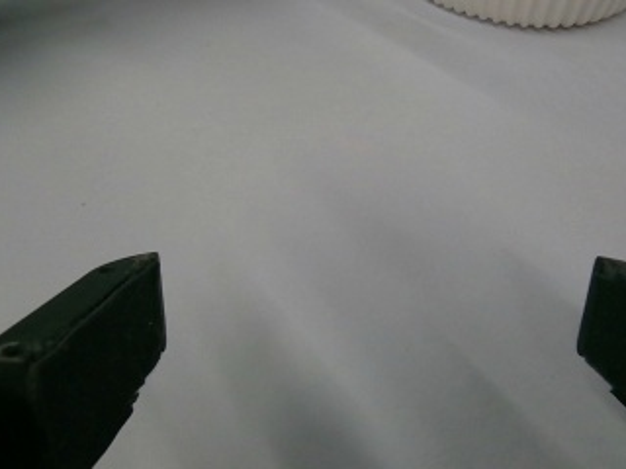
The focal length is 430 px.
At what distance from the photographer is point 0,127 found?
222mm

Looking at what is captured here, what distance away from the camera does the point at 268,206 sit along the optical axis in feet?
0.55

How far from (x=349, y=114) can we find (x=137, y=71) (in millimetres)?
127

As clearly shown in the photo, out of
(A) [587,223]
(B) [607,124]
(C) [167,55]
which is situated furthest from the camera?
(C) [167,55]

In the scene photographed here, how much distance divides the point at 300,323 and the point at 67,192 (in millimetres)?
123

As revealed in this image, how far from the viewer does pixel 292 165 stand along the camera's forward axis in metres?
0.18

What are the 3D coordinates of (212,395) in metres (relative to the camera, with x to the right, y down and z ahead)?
(-0.029, 0.047, 0.126)

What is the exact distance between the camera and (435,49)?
215 mm

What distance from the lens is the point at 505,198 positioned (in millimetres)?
154

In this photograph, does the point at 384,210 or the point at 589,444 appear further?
the point at 384,210

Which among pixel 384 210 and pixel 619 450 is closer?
pixel 619 450

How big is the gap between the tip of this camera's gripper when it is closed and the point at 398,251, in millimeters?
39

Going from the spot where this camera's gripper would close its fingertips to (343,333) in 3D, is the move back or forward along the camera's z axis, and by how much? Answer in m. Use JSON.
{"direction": "forward", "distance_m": 0.020}

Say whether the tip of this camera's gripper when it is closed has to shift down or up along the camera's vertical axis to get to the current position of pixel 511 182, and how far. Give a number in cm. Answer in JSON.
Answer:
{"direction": "up", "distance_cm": 2.6}

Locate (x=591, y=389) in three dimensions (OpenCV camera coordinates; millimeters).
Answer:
(76, 43, 113)

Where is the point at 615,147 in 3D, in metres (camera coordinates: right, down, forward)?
(0.119, -0.034, 0.162)

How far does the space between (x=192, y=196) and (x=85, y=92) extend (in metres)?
0.11

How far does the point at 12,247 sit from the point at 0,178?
4.6cm

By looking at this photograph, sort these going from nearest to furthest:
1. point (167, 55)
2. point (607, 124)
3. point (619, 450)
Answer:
point (619, 450) < point (607, 124) < point (167, 55)

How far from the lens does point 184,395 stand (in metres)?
0.13

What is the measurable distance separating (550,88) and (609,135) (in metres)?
0.04

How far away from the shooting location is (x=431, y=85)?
199mm

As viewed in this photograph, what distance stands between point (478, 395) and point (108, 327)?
9.6cm

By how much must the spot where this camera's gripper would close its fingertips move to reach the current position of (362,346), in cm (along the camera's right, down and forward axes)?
(0.2, 2.8, 1.7)

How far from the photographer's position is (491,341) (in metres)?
0.12

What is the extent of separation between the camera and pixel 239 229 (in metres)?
0.16

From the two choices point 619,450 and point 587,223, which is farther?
point 587,223
